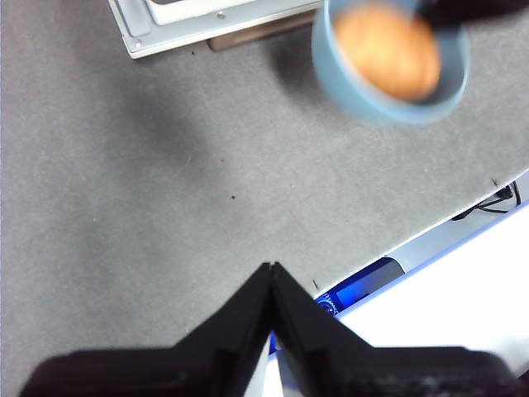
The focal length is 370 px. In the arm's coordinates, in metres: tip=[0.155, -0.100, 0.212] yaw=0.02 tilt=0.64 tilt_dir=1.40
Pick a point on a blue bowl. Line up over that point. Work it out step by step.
Blue bowl: pixel (351, 91)
Going straight down, the gripper lands at: (238, 298)
Error right in the picture ~ 0.070 m
Error up in the picture ~ 0.138 m
Picture right, in the arm's axes = (cos(yaw), sin(yaw)) = (cos(0.02), sin(0.02)) = (1.000, 0.020)
Picture up, in the arm's axes = (-sin(yaw), cos(yaw)) = (-0.020, 1.000)
Move = error right * picture right + error up * picture up = 0.070 * (1.000, 0.020) + 0.138 * (-0.020, 1.000) = (0.067, 0.139) m
Target = tip + move = (0.155, -0.100) + (0.067, 0.139) = (0.222, 0.039) m
Length of the move = sqrt(0.067**2 + 0.139**2) = 0.154 m
Lined up before moving (within 0.02 m)? 0.154 >= 0.02, so no
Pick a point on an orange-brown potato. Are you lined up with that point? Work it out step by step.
Orange-brown potato: pixel (388, 45)
Going straight down, the gripper lands at: (238, 298)
Error right in the picture ~ 0.097 m
Error up in the picture ~ 0.172 m
Picture right, in the arm's axes = (cos(yaw), sin(yaw)) = (cos(0.02), sin(0.02)) = (1.000, 0.020)
Picture up, in the arm's axes = (-sin(yaw), cos(yaw)) = (-0.020, 1.000)
Move = error right * picture right + error up * picture up = 0.097 * (1.000, 0.020) + 0.172 * (-0.020, 1.000) = (0.094, 0.174) m
Target = tip + move = (0.155, -0.100) + (0.094, 0.174) = (0.249, 0.074) m
Length of the move = sqrt(0.094**2 + 0.174**2) = 0.198 m
Lined up (within 0.02 m)? 0.198 >= 0.02, so no
